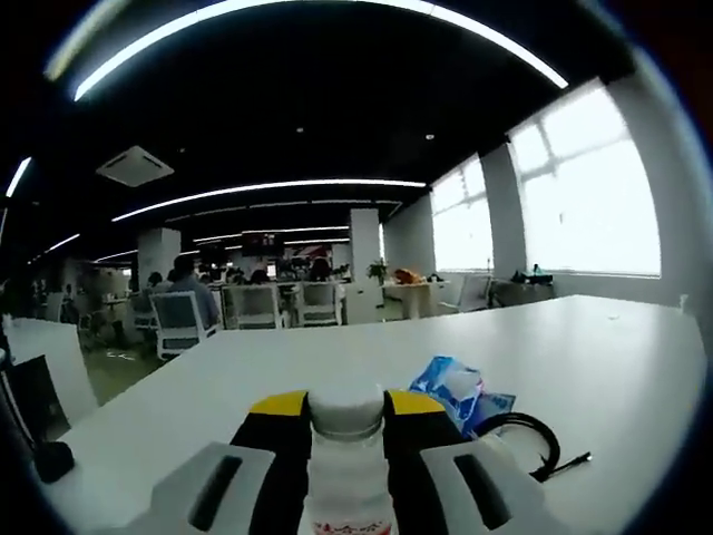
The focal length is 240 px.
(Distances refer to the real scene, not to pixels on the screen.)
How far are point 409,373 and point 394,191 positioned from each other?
216.68 inches

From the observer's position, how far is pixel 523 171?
7.053 ft

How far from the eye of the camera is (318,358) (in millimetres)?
606

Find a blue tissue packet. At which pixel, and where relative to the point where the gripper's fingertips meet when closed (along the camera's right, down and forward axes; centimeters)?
(456, 389), offset (14.0, 9.3, 14.7)

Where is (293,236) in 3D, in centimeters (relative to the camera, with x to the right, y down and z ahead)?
(-142.3, -107.0, 538.5)

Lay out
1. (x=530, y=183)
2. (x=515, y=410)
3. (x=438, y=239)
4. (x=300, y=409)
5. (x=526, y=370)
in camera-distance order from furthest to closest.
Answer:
(x=438, y=239)
(x=530, y=183)
(x=526, y=370)
(x=515, y=410)
(x=300, y=409)

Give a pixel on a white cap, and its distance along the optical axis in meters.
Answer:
(345, 406), 0.093 meters

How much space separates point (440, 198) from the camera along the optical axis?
4.373 m

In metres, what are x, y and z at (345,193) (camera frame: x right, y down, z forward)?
(-0.181, -2.051, 5.186)

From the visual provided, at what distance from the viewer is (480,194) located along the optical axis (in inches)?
124.77

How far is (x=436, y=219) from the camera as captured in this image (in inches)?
180.42

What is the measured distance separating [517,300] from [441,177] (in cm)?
324.7

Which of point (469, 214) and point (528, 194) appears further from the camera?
point (469, 214)

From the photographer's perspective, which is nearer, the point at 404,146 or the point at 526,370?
the point at 526,370

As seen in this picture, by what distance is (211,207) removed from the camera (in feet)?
14.713

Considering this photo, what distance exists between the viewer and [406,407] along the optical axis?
9.2 cm

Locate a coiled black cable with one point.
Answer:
(523, 438)

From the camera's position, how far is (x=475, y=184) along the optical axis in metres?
3.274

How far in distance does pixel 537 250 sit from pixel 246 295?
10.856ft

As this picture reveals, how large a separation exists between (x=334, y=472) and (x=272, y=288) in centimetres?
228.8
